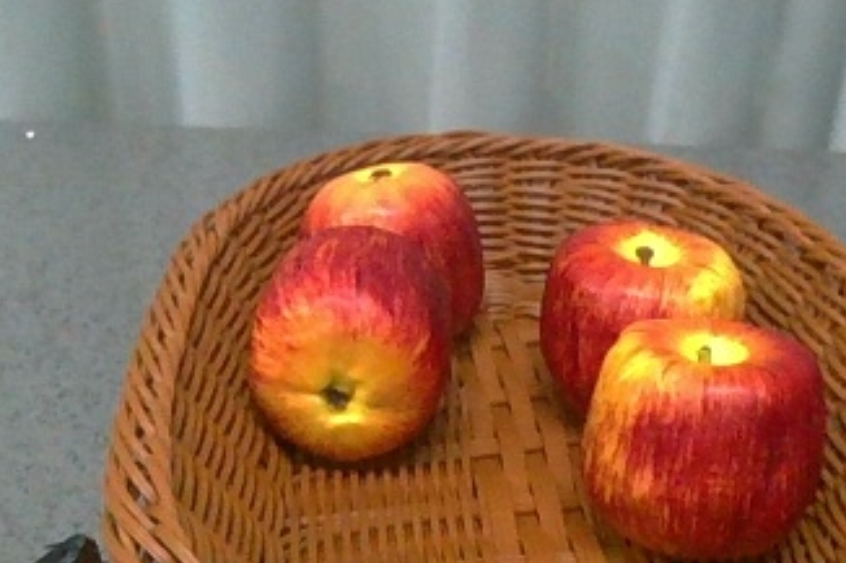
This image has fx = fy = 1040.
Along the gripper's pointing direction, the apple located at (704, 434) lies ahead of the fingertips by 14 centimetres.
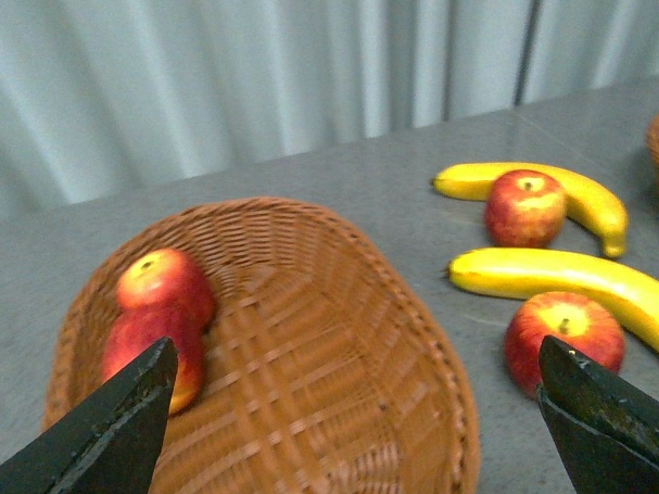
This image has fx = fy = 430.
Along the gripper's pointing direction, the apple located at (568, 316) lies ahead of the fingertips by 14 centimetres.
